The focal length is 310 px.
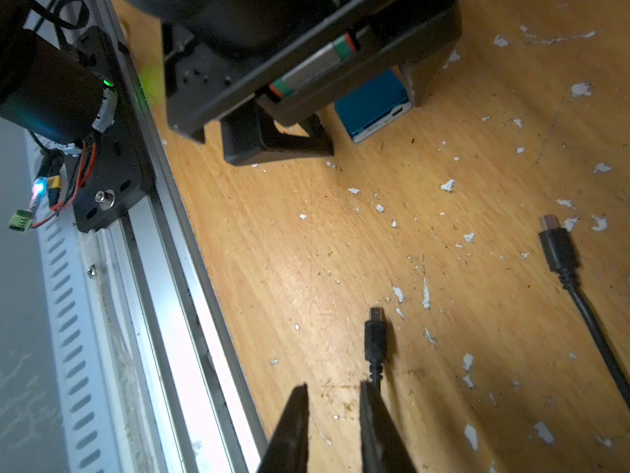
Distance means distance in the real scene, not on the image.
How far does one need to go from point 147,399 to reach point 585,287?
0.826ft

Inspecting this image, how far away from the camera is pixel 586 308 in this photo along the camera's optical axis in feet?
0.428

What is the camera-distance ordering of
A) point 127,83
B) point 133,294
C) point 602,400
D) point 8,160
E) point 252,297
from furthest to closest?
point 8,160 > point 127,83 > point 133,294 > point 252,297 > point 602,400

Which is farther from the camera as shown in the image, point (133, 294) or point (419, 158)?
point (133, 294)

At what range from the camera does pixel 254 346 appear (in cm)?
19.3

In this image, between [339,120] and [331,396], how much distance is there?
15.5 centimetres

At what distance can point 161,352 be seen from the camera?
216mm

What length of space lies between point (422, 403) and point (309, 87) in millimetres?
143

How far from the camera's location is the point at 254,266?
0.672 feet

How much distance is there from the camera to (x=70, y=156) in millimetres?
282

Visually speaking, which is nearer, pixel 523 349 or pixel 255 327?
pixel 523 349

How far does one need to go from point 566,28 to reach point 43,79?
338mm

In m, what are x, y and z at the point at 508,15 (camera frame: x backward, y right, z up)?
(-0.177, 0.115, 0.123)

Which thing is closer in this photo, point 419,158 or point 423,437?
point 423,437

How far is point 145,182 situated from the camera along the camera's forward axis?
0.246 m

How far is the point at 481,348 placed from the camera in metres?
0.149

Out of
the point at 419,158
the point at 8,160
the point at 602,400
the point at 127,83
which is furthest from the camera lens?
the point at 8,160

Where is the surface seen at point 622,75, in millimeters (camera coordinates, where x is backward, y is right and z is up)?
(-149, 156, 76)

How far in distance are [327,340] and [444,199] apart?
98 millimetres

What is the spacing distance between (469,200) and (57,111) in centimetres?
29.8

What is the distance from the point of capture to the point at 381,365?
158 millimetres

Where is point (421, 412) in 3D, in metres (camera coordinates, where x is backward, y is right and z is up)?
(-0.153, 0.052, -0.079)

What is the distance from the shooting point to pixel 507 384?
142 millimetres
